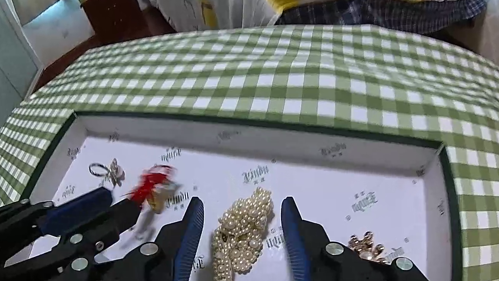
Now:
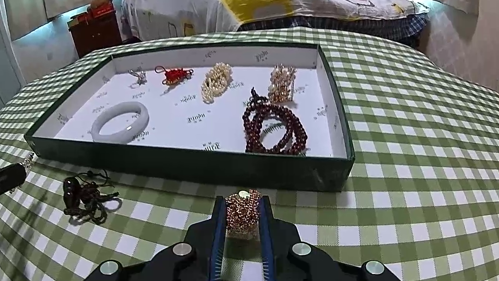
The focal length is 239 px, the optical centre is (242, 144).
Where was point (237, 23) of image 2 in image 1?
[275, 12]
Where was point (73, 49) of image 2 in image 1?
[88, 25]
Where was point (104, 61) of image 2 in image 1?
[64, 128]
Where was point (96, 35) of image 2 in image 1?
[112, 7]
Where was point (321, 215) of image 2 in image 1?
out of view
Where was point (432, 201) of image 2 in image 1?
out of view
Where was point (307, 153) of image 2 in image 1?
out of view
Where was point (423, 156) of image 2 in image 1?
out of view
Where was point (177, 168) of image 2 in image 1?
out of view
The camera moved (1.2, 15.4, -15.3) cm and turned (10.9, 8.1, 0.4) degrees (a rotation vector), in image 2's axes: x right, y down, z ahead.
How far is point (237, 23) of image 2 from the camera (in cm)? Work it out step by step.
In image 1: (275, 12)
Lens distortion: too large to triangulate
Depth by eye ~ 52.9 cm
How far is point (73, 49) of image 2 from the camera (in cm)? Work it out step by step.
In image 1: (88, 25)
Lens distortion: too large to triangulate
Depth by eye ~ 187.1 cm
